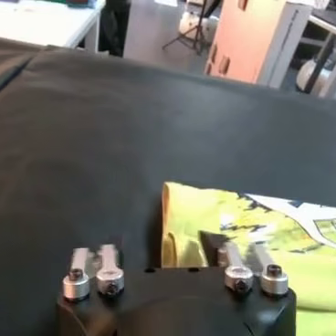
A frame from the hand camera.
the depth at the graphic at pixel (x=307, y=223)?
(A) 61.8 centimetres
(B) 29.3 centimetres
B

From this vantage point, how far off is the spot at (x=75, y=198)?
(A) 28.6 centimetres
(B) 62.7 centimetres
A

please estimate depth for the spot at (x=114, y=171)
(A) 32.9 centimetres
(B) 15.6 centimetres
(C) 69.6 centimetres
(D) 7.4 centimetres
A

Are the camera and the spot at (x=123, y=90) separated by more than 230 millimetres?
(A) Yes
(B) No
A

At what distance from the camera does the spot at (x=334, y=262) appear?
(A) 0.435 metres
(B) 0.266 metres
B

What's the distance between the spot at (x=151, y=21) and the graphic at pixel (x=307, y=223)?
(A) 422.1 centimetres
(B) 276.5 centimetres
A

